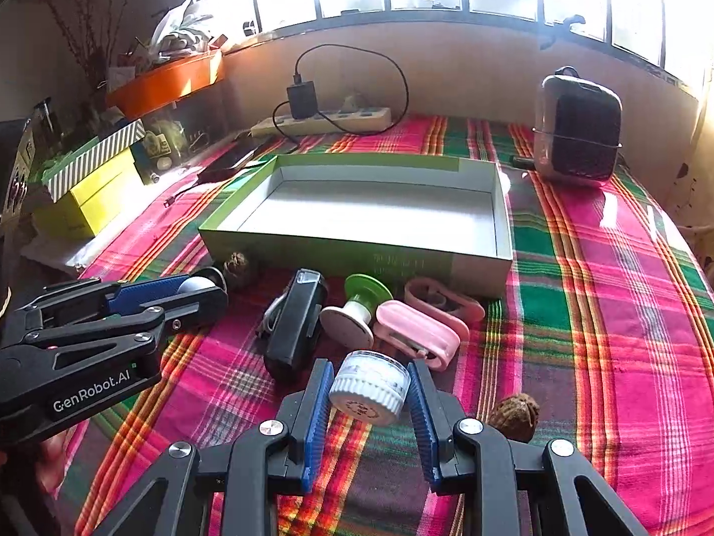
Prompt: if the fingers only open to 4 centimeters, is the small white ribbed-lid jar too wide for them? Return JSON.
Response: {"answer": false}

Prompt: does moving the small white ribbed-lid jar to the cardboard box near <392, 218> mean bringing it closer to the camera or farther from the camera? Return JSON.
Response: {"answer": "farther"}

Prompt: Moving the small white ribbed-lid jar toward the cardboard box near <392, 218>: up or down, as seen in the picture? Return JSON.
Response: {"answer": "up"}

